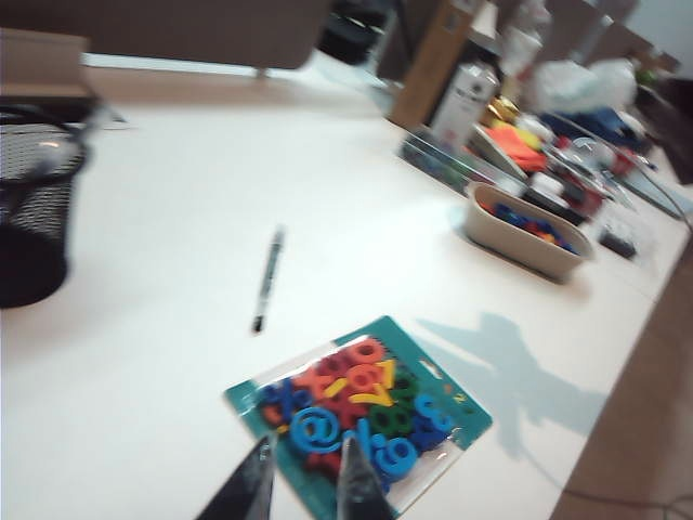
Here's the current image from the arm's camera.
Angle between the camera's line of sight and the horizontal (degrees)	33
